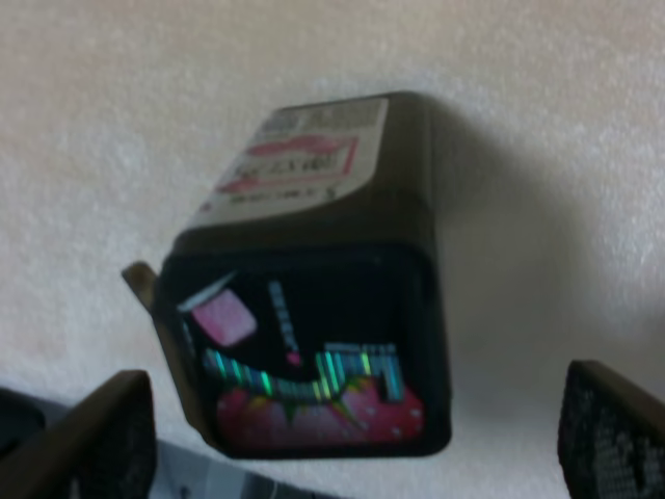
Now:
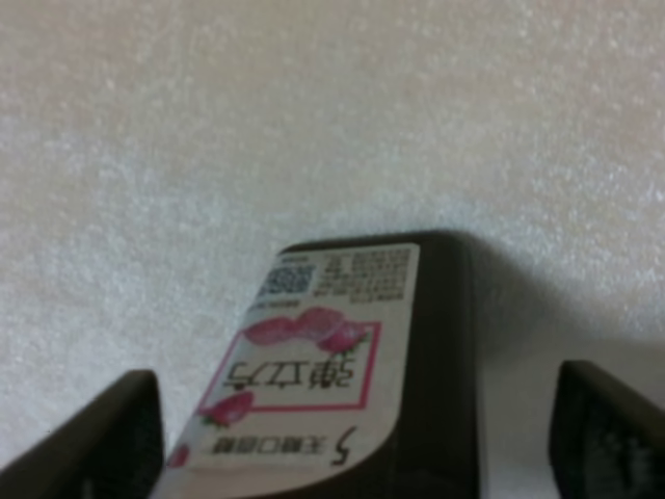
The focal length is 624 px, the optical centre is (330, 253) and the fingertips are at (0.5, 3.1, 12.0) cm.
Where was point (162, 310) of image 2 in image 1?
[163, 181]
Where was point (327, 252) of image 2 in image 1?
[311, 108]
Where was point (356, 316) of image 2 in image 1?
[337, 136]
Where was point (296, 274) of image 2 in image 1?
[285, 121]
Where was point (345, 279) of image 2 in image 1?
[327, 120]
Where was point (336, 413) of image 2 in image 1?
[324, 178]
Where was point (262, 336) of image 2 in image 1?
[260, 152]
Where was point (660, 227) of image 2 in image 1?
[585, 83]
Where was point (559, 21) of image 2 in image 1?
out of view
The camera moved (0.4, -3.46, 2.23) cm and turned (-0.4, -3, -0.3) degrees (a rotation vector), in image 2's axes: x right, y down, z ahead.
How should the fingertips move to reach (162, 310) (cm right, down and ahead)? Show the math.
In image 1: (163, 181)
Lens distortion: small
Without the rotation = (163, 181) rotated by (0.4, 3, 0.3) degrees = (198, 177)
Parallax in y = 177 - 310 = -133 px
Pixels from centre = 177 - 253 = -76 px
Depth = (focal length * move down - pixels from centre * move ahead) / parallax = (624 * (-3.46) - (-76) * 2.23) / (-133) = (-2159.04 - (-169.48)) / (-133) = -1989.56 / (-133) = 15.0 cm
Right of the camera = (x - centre x) * depth / focal length = (162 - 330) * 15.0 / 624 = -4.0 cm
Down from the camera = (y - centre y) * depth / focal length = (310 - 253) * 15.0 / 624 = 1.4 cm
Offset = (right, down, depth) - fingertips = (-4.0, 1.4, 15.0) - (0.5, 3.1, 12.0) = (-4.5, -1.7, 3.0) cm
If I closed now, would that point be between the fingertips? no
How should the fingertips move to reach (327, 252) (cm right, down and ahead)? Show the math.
In image 1: (311, 108)
Lens distortion: small
Without the rotation = (311, 108) rotated by (0.4, 3, 0.3) degrees = (344, 103)
Parallax in y = 103 - 252 = -149 px
Pixels from centre = 103 - 253 = -150 px
Depth = (focal length * move down - pixels from centre * move ahead) / parallax = (624 * (-3.46) - (-150) * 2.23) / (-149) = (-2159.04 - (-334.5)) / (-149) = -1824.54 / (-149) = 12.2 cm
Right of the camera = (x - centre x) * depth / focal length = (327 - 330) * 12.2 / 624 = -0.1 cm
Down from the camera = (y - centre y) * depth / focal length = (252 - 253) * 12.2 / 624 = 0.0 cm
Offset = (right, down, depth) - fingertips = (-0.1, 0.0, 12.2) - (0.5, 3.1, 12.0) = (-0.6, -3.1, 0.2) cm
If I closed now, would that point be between the fingertips? no
